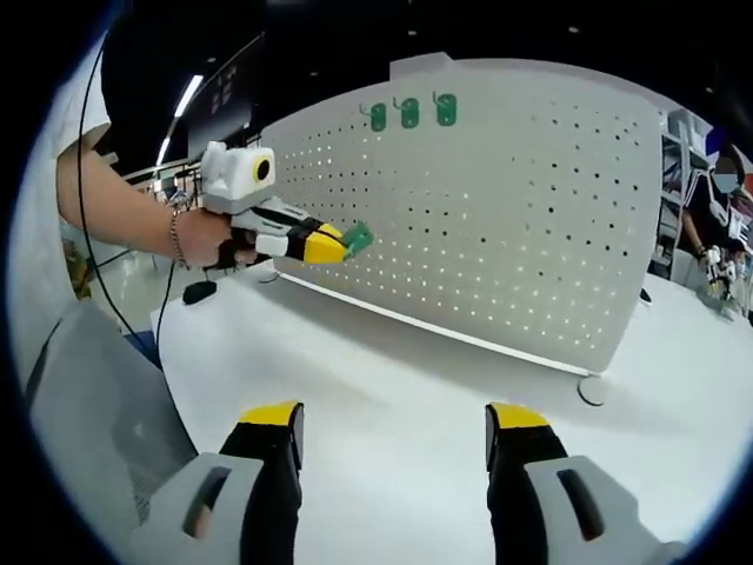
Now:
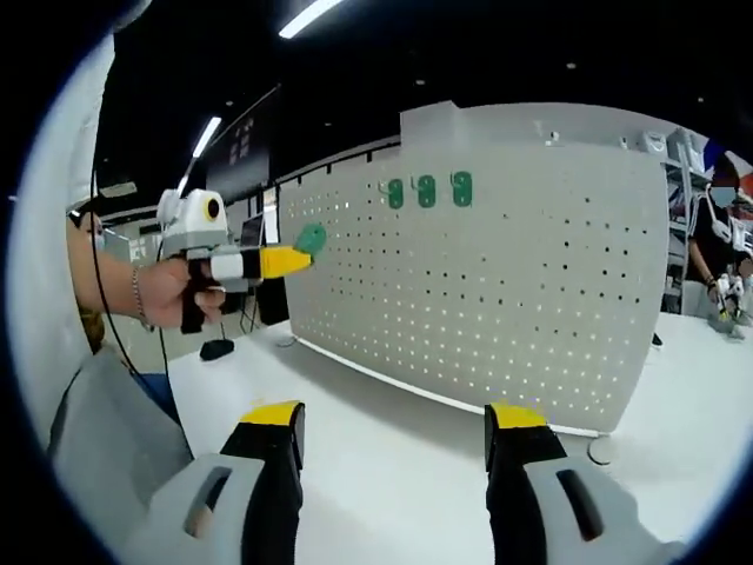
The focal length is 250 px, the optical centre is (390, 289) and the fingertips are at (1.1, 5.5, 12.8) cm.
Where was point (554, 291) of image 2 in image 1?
[539, 233]
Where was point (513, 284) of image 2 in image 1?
[497, 223]
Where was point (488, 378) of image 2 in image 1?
[471, 316]
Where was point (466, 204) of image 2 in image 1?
[450, 124]
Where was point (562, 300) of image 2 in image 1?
[548, 243]
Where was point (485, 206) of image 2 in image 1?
[469, 133]
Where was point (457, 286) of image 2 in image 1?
[439, 222]
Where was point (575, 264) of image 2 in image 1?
[562, 209]
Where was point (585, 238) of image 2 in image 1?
[573, 184]
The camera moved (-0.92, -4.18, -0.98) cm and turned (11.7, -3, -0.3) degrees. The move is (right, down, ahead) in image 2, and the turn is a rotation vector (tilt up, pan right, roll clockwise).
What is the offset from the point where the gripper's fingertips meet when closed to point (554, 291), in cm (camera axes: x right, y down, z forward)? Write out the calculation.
In image 1: (539, 233)
Lens distortion: too large to triangulate
Depth ≈ 24.6 cm
Right of the camera ≈ 19.2 cm
Down from the camera ≈ 0.2 cm
Offset = (right, down, depth) − fingertips = (19.2, 0.2, 24.6) − (1.1, 5.5, 12.8) = (18.1, -5.3, 11.8) cm
Between the fingers? no
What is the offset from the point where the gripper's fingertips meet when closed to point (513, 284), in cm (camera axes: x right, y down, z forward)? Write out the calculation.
In image 1: (497, 223)
Lens distortion: too large to triangulate
Depth ≈ 27.5 cm
Right of the camera ≈ 14.9 cm
Down from the camera ≈ -0.6 cm
Offset = (right, down, depth) − fingertips = (14.9, -0.6, 27.5) − (1.1, 5.5, 12.8) = (13.8, -6.1, 14.7) cm
Between the fingers? no
